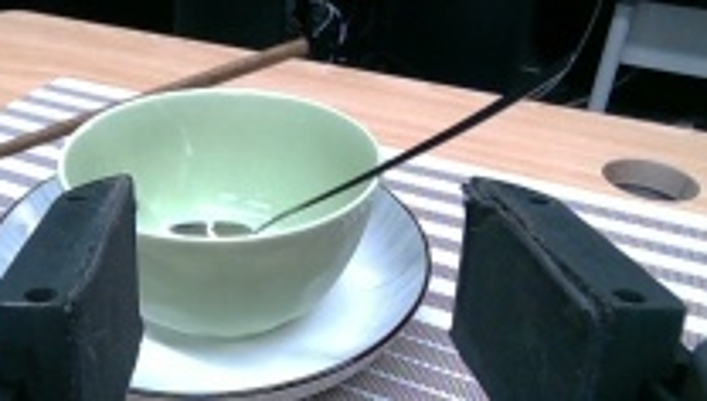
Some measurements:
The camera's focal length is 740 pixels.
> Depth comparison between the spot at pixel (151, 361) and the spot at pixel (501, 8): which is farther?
the spot at pixel (501, 8)
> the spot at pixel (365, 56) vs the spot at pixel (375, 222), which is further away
the spot at pixel (365, 56)
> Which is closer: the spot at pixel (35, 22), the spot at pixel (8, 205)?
the spot at pixel (8, 205)
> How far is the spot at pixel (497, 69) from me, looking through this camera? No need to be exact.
approximately 1700 mm
